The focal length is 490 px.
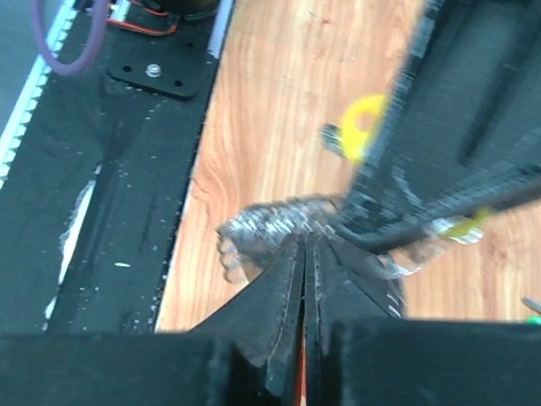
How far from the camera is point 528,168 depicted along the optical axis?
10.3 cm

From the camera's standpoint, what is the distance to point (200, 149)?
39.1cm

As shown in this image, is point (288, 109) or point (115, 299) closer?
point (115, 299)

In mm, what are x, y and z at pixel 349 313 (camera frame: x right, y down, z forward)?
(14, 20, 87)

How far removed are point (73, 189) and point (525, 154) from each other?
0.31 m

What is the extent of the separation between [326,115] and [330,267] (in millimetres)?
334

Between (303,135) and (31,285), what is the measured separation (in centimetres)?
23.1

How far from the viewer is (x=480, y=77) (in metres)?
0.11

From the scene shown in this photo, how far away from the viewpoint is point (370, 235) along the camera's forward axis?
12.2 cm

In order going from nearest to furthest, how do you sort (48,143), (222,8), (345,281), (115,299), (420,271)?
(345,281) → (115,299) → (48,143) → (420,271) → (222,8)

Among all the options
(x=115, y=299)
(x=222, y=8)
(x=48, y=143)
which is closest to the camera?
(x=115, y=299)

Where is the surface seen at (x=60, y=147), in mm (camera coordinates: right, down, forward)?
(-149, -40, 359)

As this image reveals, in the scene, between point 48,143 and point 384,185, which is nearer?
point 384,185

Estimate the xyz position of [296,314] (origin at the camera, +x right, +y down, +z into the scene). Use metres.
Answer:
(0.005, 0.020, 0.090)

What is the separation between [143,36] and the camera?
404 mm

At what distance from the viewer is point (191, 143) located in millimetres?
389

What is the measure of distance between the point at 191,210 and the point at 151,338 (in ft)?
1.12

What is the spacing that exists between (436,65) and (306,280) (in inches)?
2.39

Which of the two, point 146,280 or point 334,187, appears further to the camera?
point 334,187

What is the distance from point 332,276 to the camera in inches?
4.20

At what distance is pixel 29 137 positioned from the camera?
0.36 m

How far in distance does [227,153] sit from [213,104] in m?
0.04

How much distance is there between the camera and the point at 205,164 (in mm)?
388
